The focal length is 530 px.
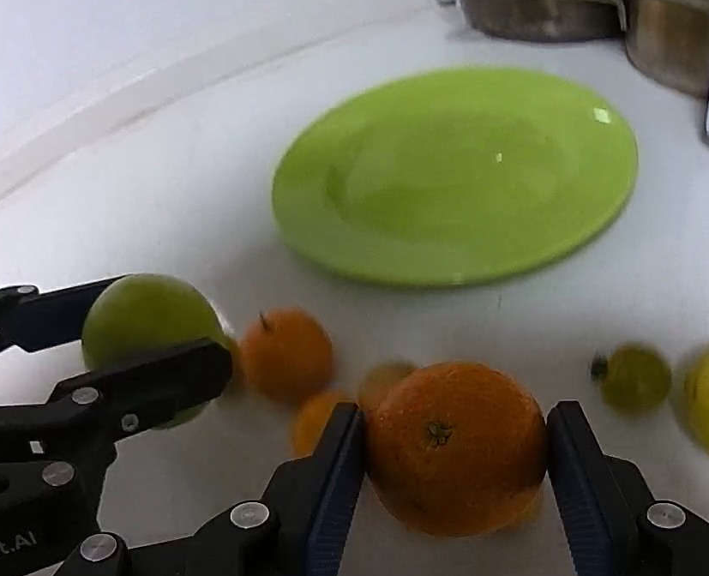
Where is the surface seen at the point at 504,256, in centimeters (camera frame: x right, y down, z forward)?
(7.0, -1.5, 24.1)

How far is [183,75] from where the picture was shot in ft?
1.738

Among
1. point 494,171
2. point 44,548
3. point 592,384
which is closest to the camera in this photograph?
point 44,548

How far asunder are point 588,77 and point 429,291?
0.254m

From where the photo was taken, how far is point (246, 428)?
0.234 meters

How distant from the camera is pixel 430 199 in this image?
0.987ft

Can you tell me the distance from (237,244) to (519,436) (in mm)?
258

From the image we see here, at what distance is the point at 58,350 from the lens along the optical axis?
12.19 inches

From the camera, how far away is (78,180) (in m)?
0.477

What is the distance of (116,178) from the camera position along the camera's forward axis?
1.479 ft

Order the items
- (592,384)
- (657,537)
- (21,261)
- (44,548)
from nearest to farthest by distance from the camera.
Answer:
(657,537) → (44,548) → (592,384) → (21,261)

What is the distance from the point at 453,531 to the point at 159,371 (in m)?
0.085

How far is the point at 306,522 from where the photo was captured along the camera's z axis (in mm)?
77

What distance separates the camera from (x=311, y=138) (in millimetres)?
358

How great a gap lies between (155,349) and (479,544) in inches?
5.02

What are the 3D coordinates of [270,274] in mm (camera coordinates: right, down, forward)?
(-48, -7, 301)

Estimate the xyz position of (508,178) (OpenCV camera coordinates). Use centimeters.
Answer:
(8.9, -6.4, 29.6)

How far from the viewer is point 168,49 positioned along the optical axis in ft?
1.698

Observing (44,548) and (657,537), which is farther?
(44,548)

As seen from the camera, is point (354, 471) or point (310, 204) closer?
point (354, 471)

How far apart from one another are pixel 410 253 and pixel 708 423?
16.2 cm

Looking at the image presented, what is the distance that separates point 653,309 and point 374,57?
38.1 cm

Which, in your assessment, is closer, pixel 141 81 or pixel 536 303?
pixel 536 303
